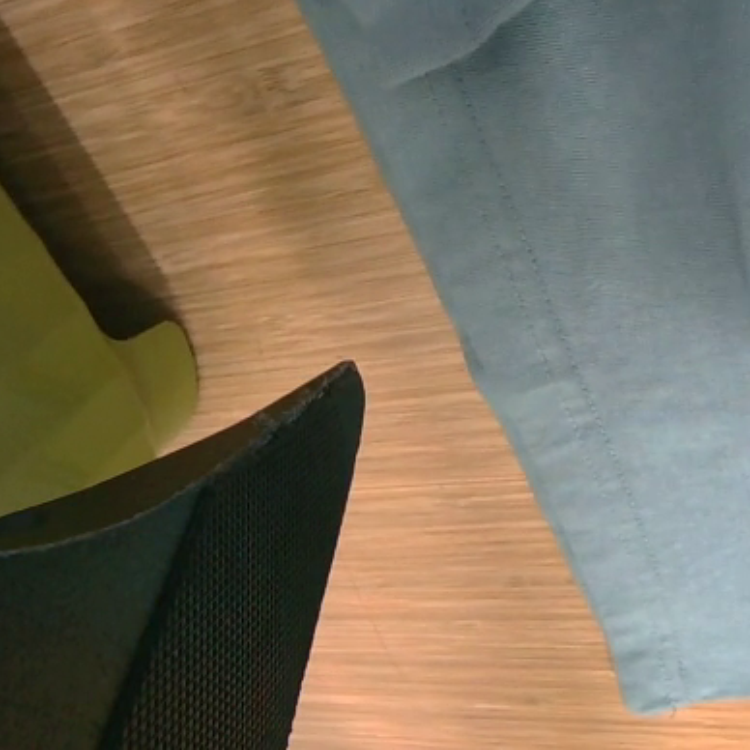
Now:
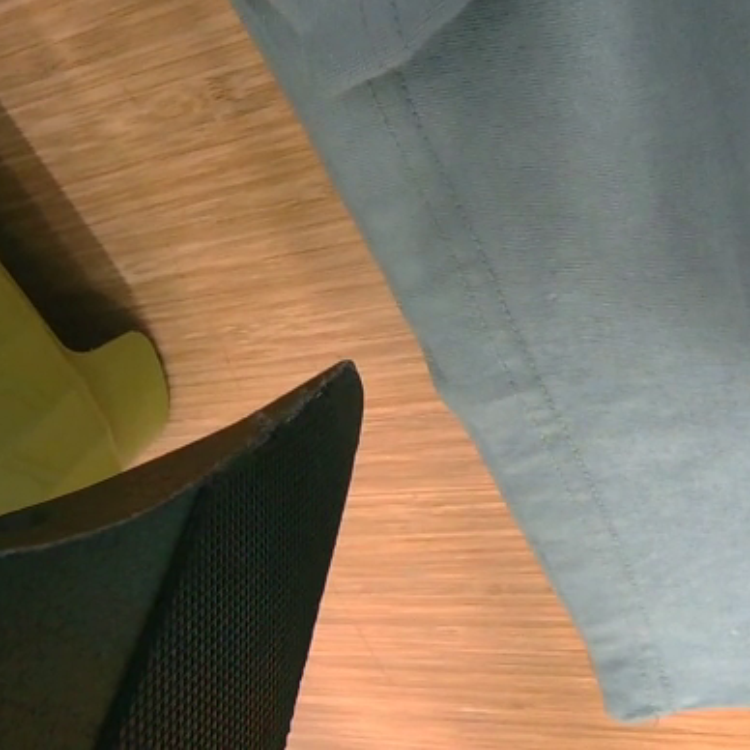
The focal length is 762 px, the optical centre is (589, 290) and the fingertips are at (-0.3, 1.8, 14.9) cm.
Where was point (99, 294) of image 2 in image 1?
[134, 284]
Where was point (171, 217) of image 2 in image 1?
[213, 207]
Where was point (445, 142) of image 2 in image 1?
[497, 134]
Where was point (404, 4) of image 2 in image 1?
out of view
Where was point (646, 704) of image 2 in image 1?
[664, 695]
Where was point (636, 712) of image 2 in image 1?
[654, 703]
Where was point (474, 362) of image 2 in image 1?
[512, 351]
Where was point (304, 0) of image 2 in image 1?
out of view
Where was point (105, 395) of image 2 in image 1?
[143, 383]
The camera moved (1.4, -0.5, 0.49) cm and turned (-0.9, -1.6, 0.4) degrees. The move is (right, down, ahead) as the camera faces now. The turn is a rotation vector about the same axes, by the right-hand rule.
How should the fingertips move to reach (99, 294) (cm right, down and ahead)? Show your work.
Same point in image 1: (134, 284)
Lens distortion: small
Without the rotation = (134, 284) rotated by (0.9, 1.6, -0.4) degrees = (162, 275)
Disparity in x = 162 − 99 = 63 px
Pixels from centre = 162 − 589 = -427 px
Depth = (focal length × move right − pixels from centre × move ahead) / disparity = (762 × 1.4 − (-427) × 0.49) / 63 = (1066.8 − (-209.23)) / 63 = 1276.03 / 63 = 20.3 cm
Right of the camera = (x − centre x) × depth / focal length = (99 − 589) × 20.3 / 762 = -13.1 cm
Down from the camera = (y − centre y) × depth / focal length = (294 − 290) × 20.3 / 762 = 0.1 cm
From the fingertips = (right, down, depth) − fingertips = (-13.1, 0.1, 20.3) − (-0.3, 1.8, 14.9) = (-12.8, -1.7, 5.4) cm
Between the fingers? no
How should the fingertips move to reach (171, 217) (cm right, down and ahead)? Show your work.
Same point in image 1: (213, 207)
Lens distortion: small
Without the rotation = (213, 207) rotated by (0.9, 1.6, -0.4) degrees = (238, 199)
Disparity in x = 238 − 171 = 67 px
Pixels from centre = 238 − 589 = -351 px
Depth = (focal length × move right − pixels from centre × move ahead) / disparity = (762 × 1.4 − (-351) × 0.49) / 67 = (1066.8 − (-171.99)) / 67 = 1238.79 / 67 = 18.5 cm
Right of the camera ≈ -10.3 cm
Down from the camera ≈ -1.8 cm
From the fingertips = (right, down, depth) − fingertips = (-10.3, -1.8, 18.5) − (-0.3, 1.8, 14.9) = (-10.0, -3.6, 3.6) cm
Between the fingers? no
